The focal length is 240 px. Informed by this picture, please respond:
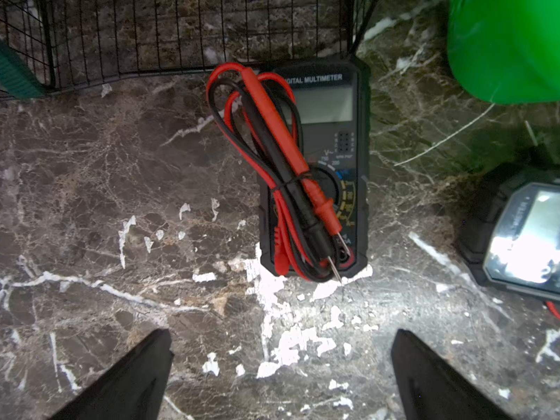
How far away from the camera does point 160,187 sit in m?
0.18

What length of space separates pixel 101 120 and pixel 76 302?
0.14m

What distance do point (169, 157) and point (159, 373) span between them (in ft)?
0.44

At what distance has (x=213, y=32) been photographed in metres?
0.16

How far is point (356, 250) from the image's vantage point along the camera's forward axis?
13.8 centimetres

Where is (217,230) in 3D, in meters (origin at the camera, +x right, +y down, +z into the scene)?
(-0.047, 0.014, 0.177)

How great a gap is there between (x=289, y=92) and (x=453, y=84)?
0.10 m

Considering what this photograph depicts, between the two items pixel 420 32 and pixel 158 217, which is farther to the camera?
pixel 158 217

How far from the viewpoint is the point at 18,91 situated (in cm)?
11.1

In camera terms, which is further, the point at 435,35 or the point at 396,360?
the point at 435,35

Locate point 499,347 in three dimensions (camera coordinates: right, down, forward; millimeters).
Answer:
(151, 88, 161)

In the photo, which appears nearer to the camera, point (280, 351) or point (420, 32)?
point (420, 32)

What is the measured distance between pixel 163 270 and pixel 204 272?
3.4 cm

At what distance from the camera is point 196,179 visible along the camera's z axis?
17.4cm

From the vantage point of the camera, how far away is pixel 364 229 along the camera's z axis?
137 mm

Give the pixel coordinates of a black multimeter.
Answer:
[315, 171]

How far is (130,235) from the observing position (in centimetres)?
18.7

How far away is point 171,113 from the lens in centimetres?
17.1
